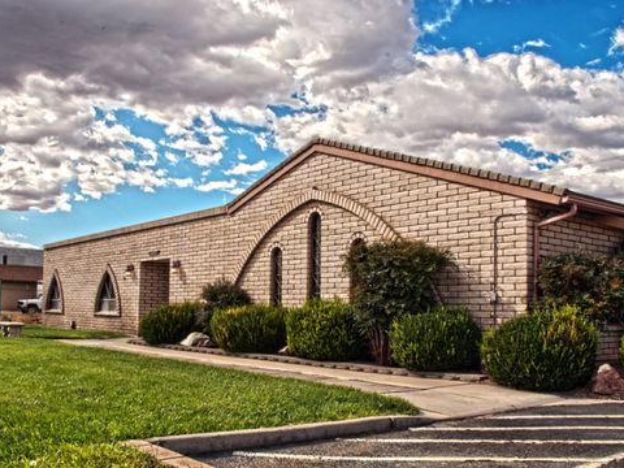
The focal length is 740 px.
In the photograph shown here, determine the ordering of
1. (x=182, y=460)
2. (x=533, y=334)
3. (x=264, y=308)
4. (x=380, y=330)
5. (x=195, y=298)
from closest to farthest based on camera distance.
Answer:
(x=182, y=460) → (x=533, y=334) → (x=380, y=330) → (x=264, y=308) → (x=195, y=298)

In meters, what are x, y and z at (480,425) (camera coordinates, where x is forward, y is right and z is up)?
(8.41, 1.89, -2.15)

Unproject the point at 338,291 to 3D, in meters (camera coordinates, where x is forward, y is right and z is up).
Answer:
(17.12, 0.61, -1.33)

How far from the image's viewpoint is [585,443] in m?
7.34

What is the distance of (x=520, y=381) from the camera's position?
11.3 meters

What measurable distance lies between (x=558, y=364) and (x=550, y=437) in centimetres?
359

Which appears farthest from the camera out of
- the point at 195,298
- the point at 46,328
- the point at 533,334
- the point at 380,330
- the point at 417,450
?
the point at 46,328

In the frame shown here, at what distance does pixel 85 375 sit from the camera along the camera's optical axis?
36.9 ft

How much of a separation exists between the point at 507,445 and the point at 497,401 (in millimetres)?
2951

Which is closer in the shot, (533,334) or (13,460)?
(13,460)

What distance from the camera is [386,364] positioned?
14597 mm

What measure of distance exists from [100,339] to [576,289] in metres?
15.4

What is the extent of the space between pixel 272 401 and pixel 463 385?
14.0 ft

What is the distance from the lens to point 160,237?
980 inches

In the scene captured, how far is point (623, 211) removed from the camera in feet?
47.6

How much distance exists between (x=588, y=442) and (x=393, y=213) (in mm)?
9006

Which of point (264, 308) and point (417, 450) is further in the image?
point (264, 308)

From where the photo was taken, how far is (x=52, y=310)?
110 ft

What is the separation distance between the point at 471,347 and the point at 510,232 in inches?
86.8

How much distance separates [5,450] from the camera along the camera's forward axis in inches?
238

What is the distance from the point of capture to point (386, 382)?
12.0 metres

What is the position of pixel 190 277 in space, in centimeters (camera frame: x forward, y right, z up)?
(2302, -378, -136)

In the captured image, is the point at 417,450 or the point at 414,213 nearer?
the point at 417,450
